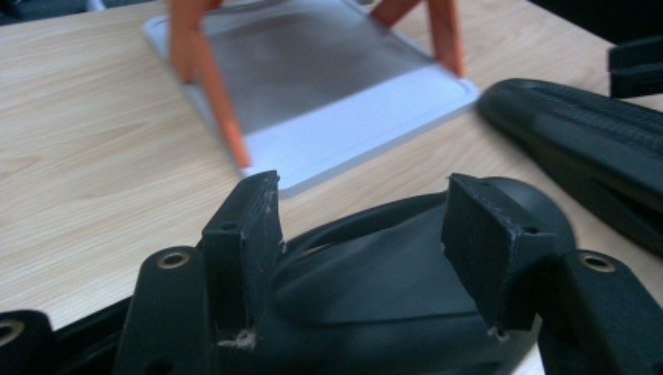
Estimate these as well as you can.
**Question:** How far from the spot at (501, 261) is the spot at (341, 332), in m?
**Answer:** Approximately 0.120 metres.

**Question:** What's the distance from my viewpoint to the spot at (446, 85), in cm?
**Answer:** Approximately 33.2 centimetres.

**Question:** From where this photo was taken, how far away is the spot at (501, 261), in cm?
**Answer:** Approximately 7.5 centimetres.

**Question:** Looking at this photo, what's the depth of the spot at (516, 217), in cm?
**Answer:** Approximately 7.7 centimetres.

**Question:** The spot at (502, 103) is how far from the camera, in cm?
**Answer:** Approximately 30.6 centimetres.

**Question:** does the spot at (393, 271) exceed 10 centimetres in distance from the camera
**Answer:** Yes.

